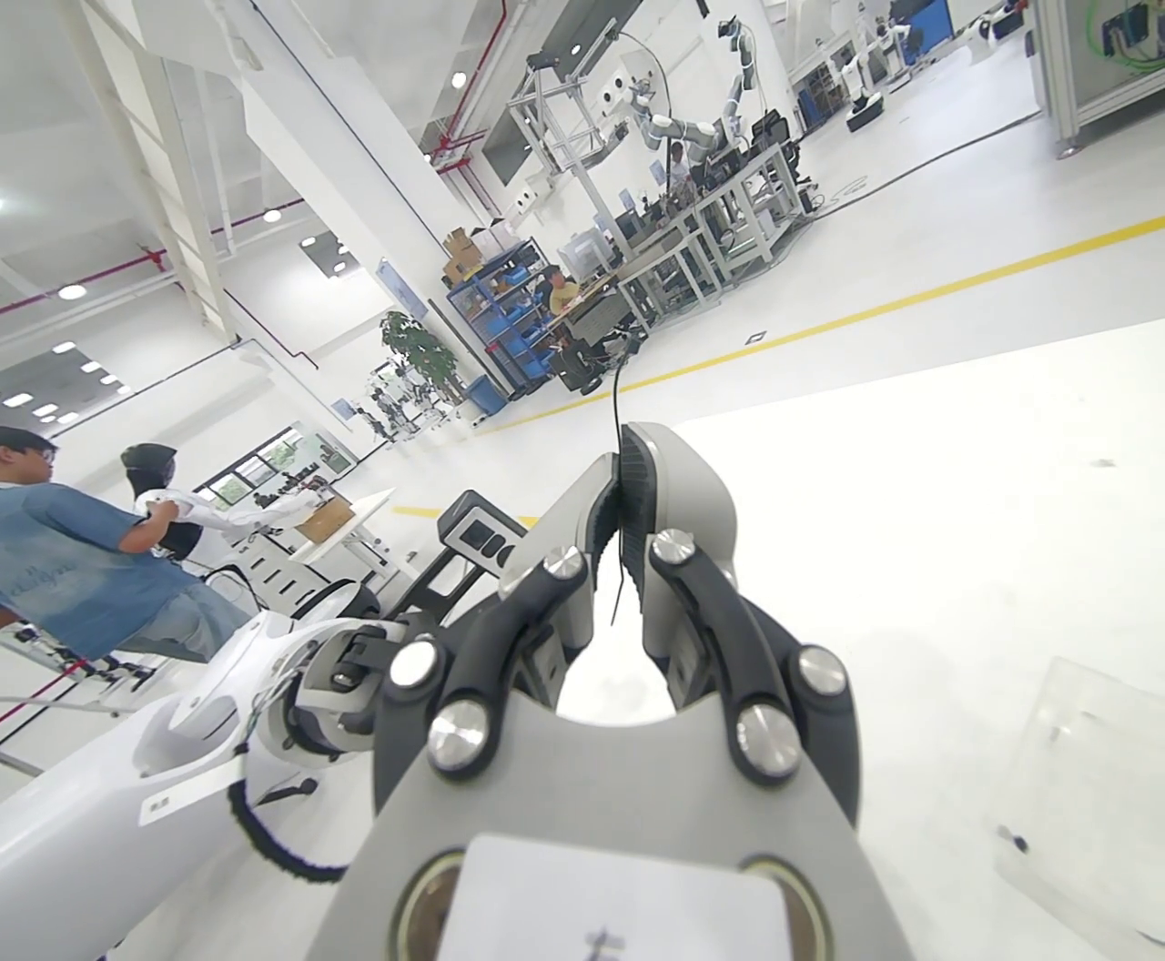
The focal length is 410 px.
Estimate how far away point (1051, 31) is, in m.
1.901
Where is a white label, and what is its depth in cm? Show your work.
Pixel: (528, 899)
Opposite edges: (454, 897), (782, 897)
Apparent size = 782 - 454 = 328 px
Physical size ≈ 3.6 cm
Depth = focal length · physical size / apparent size = 410 · 3.6 / 328 = 4.5 cm
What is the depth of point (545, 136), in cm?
387.6
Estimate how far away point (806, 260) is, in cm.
319.9
